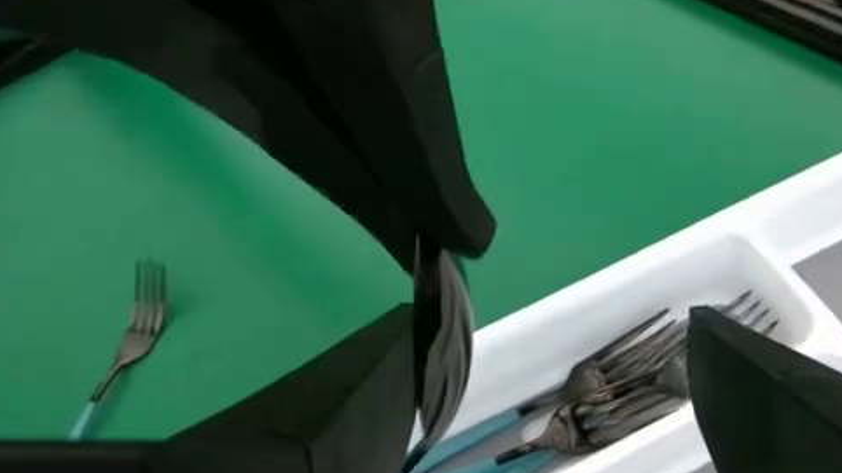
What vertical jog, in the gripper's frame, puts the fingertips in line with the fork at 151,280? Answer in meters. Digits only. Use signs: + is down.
0.092
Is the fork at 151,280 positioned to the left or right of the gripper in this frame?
left
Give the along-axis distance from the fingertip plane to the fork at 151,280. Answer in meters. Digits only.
0.204
